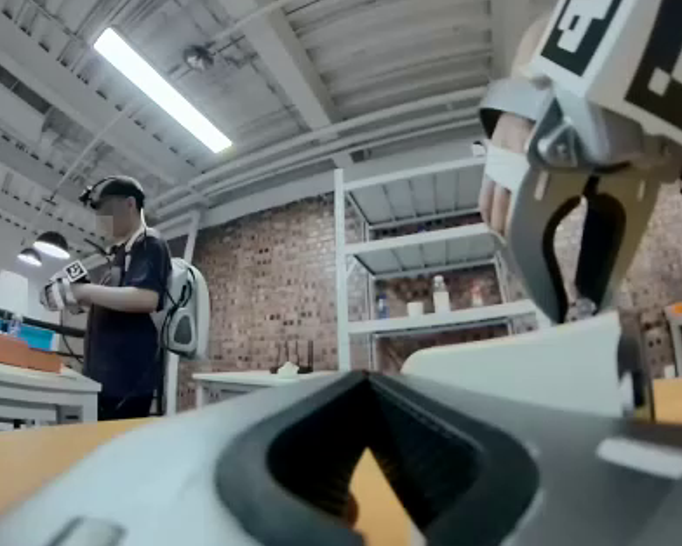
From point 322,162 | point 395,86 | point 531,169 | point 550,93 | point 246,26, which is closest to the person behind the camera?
point 550,93

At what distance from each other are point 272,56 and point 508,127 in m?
1.644

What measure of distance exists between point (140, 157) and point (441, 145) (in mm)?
2506

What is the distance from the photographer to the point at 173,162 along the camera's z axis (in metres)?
2.110

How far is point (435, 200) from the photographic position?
60.38 inches

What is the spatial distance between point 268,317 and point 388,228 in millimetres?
1116

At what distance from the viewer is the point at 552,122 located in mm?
80

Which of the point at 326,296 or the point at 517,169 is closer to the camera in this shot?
the point at 517,169

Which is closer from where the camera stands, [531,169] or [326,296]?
[531,169]

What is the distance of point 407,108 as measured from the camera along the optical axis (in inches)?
59.29

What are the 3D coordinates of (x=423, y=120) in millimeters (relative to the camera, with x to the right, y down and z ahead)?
(569, -1054, 1589)

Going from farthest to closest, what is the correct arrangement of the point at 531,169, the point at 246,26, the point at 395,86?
1. the point at 395,86
2. the point at 246,26
3. the point at 531,169

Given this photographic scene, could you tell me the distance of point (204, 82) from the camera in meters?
1.529

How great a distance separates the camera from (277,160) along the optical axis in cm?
192.9

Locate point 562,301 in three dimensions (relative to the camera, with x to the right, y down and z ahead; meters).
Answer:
(0.136, 0.020, 0.131)

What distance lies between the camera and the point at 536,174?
100 mm

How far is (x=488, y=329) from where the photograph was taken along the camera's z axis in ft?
4.637

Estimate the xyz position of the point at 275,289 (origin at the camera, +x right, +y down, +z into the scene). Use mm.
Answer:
(-505, 131, 2014)

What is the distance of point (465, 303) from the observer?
1510 mm

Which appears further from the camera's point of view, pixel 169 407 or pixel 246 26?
pixel 169 407

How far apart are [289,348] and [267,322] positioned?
0.276 meters

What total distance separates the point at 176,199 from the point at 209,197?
0.362m

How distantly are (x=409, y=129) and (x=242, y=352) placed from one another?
2121mm
